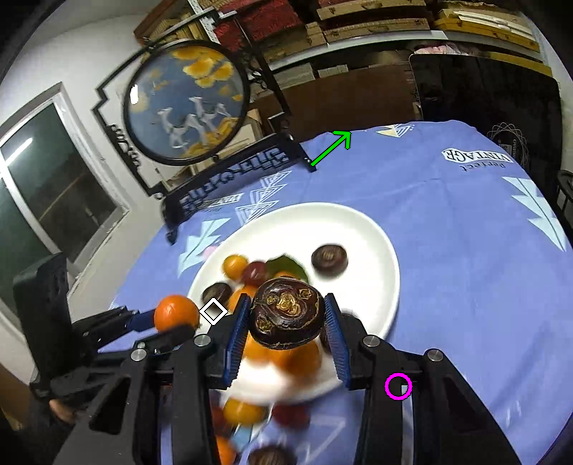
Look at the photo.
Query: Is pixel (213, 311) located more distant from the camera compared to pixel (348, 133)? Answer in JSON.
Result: {"result": false}
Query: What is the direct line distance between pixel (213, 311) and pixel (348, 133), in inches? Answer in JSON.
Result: {"result_in": 22.1}
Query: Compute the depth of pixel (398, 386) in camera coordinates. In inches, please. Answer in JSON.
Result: {"result_in": 1.9}
